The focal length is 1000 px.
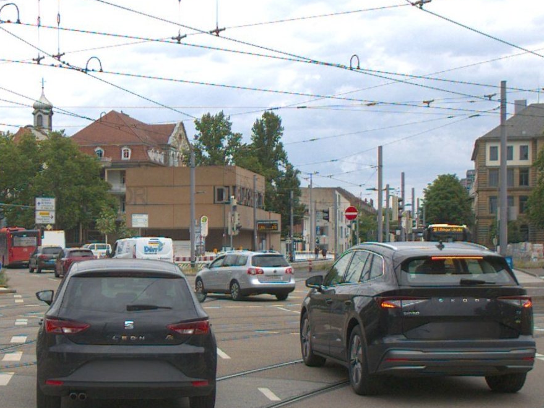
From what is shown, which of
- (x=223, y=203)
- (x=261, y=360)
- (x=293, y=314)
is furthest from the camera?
(x=223, y=203)

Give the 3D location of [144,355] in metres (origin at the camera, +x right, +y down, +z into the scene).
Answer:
(-1.09, 1.23, 8.46)

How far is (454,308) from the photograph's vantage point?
10.0m

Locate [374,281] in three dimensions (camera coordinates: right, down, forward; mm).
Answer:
(1101, 806, 11060)

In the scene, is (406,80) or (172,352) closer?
(172,352)

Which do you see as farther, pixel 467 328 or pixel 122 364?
pixel 467 328

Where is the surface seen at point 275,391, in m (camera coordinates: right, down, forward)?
(0.04, 1.97, 11.05)

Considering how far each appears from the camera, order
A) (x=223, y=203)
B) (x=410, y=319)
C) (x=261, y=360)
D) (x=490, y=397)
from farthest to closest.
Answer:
(x=223, y=203) → (x=261, y=360) → (x=490, y=397) → (x=410, y=319)

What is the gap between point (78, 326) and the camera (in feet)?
28.0

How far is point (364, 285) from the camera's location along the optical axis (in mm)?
11392

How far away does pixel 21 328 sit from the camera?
62.8 feet

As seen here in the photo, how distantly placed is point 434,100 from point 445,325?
19.4 m

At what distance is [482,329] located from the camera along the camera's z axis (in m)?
10.1

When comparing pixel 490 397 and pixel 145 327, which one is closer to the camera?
pixel 145 327

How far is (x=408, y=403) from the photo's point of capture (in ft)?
33.1

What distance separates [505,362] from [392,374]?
3.59ft

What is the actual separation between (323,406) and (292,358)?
4.44 metres

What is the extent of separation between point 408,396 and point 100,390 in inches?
140

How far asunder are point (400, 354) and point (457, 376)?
2.42 ft

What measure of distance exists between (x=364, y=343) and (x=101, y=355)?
3.65 m

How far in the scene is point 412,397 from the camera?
34.7ft

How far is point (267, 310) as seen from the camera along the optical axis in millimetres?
25742

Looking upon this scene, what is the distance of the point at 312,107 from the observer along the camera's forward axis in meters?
32.2
